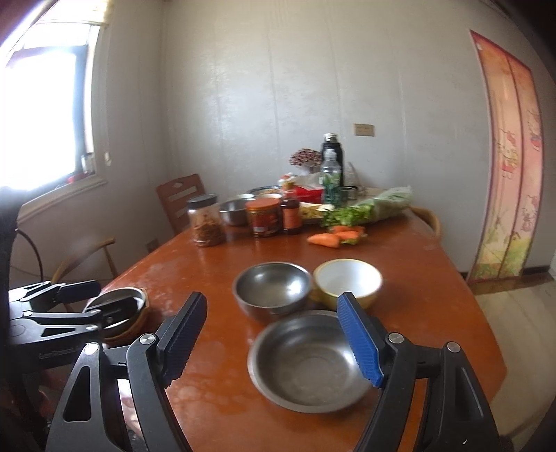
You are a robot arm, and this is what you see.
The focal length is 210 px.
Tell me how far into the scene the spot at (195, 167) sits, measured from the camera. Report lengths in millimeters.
About 1464 mm.
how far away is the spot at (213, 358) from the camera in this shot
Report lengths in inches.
About 10 in.
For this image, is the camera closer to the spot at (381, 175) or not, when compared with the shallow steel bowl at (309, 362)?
No.
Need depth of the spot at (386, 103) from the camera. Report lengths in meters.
About 0.96 m.
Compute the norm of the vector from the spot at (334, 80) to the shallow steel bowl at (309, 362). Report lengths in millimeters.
About 1369 mm.
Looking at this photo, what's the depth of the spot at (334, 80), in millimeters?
About 994 mm.
